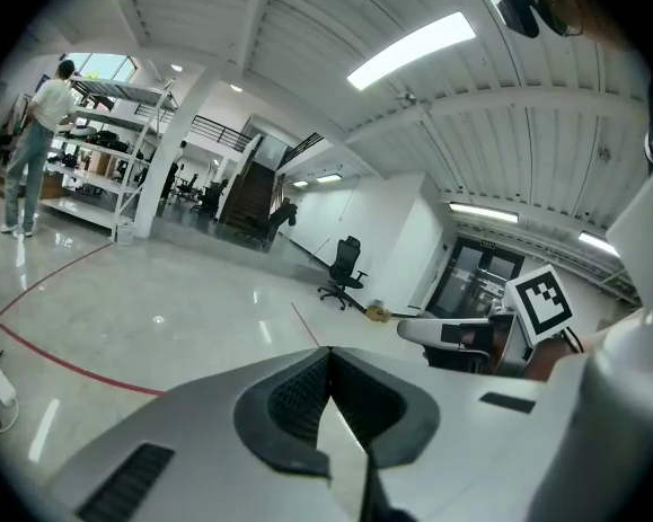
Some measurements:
Question: Determine whether point (441,300) or point (309,289) is closer to the camera. Tell me briefly.
Answer: Closer: point (309,289)

Question: Answer this for the image: point (247,246) closer to the camera than point (215,197)? (Y/N)
Answer: Y

Question: Depth reading at point (362,218), in m? Tell me briefly.
Answer: Maybe 3.63 m.

Question: Camera distance of point (466,294), in m? Tell me briefly.
Answer: 3.62 m or so.

Question: I'd like the distance from the camera to point (267,281). Measure in m. Answer in a sentence.
Answer: The camera is 2.47 m from point (267,281).

